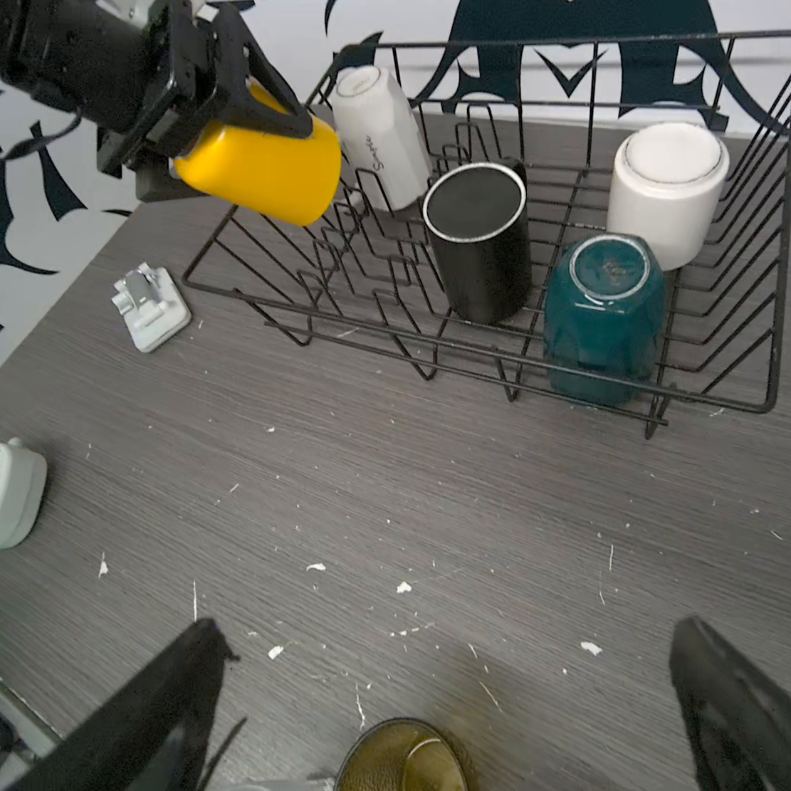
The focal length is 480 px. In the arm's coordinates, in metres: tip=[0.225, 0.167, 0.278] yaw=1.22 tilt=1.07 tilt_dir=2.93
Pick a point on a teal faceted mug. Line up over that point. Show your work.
Teal faceted mug: pixel (603, 315)
Spot straight below the gripper: (549, 686)
Offset right in the image ≈ 0.064 m
Offset up in the image ≈ 0.172 m
Image right, in the arm's axes = (cos(yaw), sin(yaw)) = (cos(1.22), sin(1.22)) = (0.344, 0.939)
Image up, in the arm's axes = (-sin(yaw), cos(yaw)) = (-0.939, 0.344)
Move = offset right × image right + offset up × image up = 0.064 × (0.344, 0.939) + 0.172 × (-0.939, 0.344) = (-0.139, 0.119) m
Target = tip + move = (0.225, 0.167) + (-0.139, 0.119) = (0.086, 0.286) m
Length of the move = √((-0.139)² + 0.119²) = 0.183 m
Lined up to begin with (within 0.02 m)? 0.183 ≥ 0.02, so no
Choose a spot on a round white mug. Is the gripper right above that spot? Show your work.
Round white mug: pixel (667, 187)
Spot straight below the gripper: (549, 686)
Offset right in the image ≈ 0.131 m
Offset up in the image ≈ 0.290 m
Image right, in the arm's axes = (cos(yaw), sin(yaw)) = (cos(1.22), sin(1.22)) = (0.344, 0.939)
Image up, in the arm's axes = (-sin(yaw), cos(yaw)) = (-0.939, 0.344)
Move = offset right × image right + offset up × image up = 0.131 × (0.344, 0.939) + 0.290 × (-0.939, 0.344) = (-0.227, 0.223) m
Target = tip + move = (0.225, 0.167) + (-0.227, 0.223) = (-0.002, 0.390) m
Length of the move = √((-0.227)² + 0.223²) = 0.318 m
Lined up (within 0.02 m)? 0.318 ≥ 0.02, so no
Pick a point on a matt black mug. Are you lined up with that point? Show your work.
Matt black mug: pixel (482, 255)
Spot straight below the gripper: (549, 686)
Offset right in the image ≈ -0.010 m
Offset up in the image ≈ 0.253 m
Image right, in the arm's axes = (cos(yaw), sin(yaw)) = (cos(1.22), sin(1.22)) = (0.344, 0.939)
Image up, in the arm's axes = (-sin(yaw), cos(yaw)) = (-0.939, 0.344)
Move = offset right × image right + offset up × image up = -0.010 × (0.344, 0.939) + 0.253 × (-0.939, 0.344) = (-0.241, 0.078) m
Target = tip + move = (0.225, 0.167) + (-0.241, 0.078) = (-0.016, 0.245) m
Length of the move = √((-0.241)² + 0.078²) = 0.253 m
Lined up (within 0.02 m)? 0.253 ≥ 0.02, so no
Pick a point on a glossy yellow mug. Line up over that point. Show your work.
Glossy yellow mug: pixel (272, 166)
Spot straight below the gripper: (549, 686)
Offset right in the image ≈ -0.141 m
Offset up in the image ≈ 0.288 m
Image right, in the arm's axes = (cos(yaw), sin(yaw)) = (cos(1.22), sin(1.22)) = (0.344, 0.939)
Image up, in the arm's axes = (-sin(yaw), cos(yaw)) = (-0.939, 0.344)
Move = offset right × image right + offset up × image up = -0.141 × (0.344, 0.939) + 0.288 × (-0.939, 0.344) = (-0.319, -0.033) m
Target = tip + move = (0.225, 0.167) + (-0.319, -0.033) = (-0.094, 0.134) m
Length of the move = √((-0.319)² + (-0.033)²) = 0.321 m
Lined up to begin with (within 0.02 m)? 0.321 ≥ 0.02, so no
